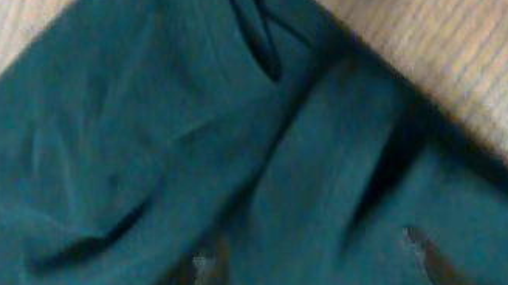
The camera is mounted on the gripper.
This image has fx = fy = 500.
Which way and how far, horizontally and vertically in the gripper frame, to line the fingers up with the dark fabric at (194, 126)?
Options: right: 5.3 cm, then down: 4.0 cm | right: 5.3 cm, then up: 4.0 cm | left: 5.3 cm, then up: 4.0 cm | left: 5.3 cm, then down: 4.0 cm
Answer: left: 5.3 cm, then down: 4.0 cm
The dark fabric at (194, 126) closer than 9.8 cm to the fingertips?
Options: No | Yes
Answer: No
